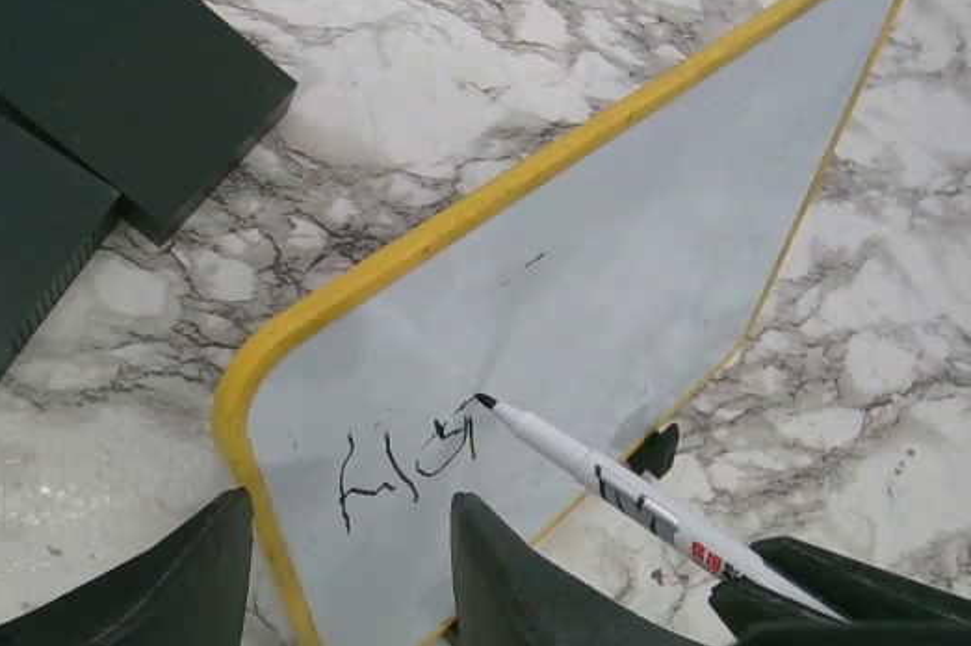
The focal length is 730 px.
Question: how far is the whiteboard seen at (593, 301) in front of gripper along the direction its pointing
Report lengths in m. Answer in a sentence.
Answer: The remaining forward travel before the fingers are even with the whiteboard is 0.092 meters.

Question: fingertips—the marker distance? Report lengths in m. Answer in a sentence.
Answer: The gap between the jaw tips and the marker is about 0.085 meters.

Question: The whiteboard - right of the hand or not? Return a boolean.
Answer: true

